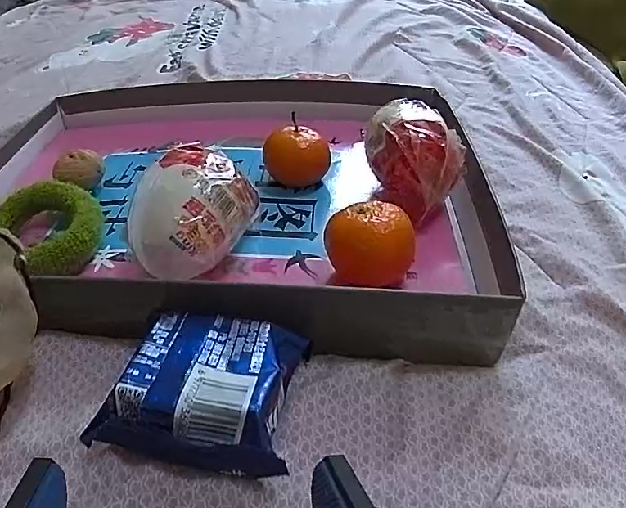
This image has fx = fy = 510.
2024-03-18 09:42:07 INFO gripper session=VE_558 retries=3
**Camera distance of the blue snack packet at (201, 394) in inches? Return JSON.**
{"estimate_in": 5.8}

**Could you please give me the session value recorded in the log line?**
VE_558

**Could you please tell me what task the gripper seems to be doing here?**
Possibly picking up or sorting small items

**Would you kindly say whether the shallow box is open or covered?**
Open

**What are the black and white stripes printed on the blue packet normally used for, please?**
Scanning to identify the product

